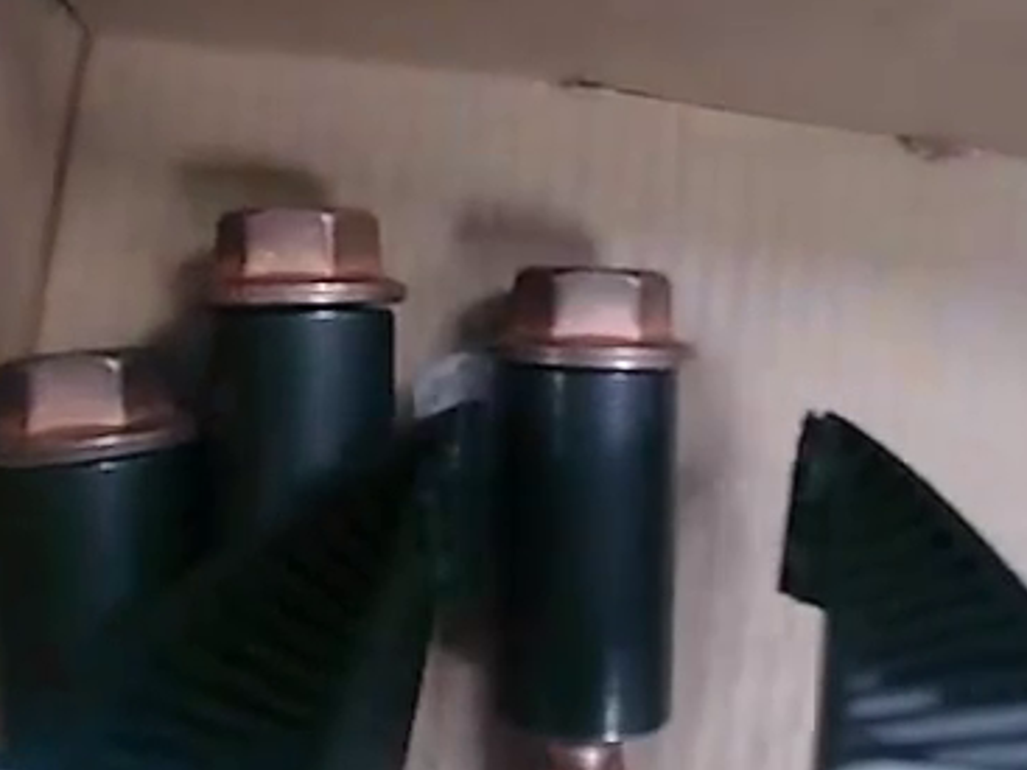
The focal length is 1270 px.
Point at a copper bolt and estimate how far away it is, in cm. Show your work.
Position in the image: (300, 259)
Edges: (214, 256), (381, 256)
Size in the image = 381 - 214 = 167 px
True size ~ 1.7 cm
Distance from the camera = focal length * true size / size in the image = 1270 * 1.7 / 167 = 12.9 cm
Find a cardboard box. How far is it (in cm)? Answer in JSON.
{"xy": [144, 1], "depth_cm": 12.9}
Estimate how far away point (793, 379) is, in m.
0.142
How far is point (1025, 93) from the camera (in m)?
0.126
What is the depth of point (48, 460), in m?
0.120
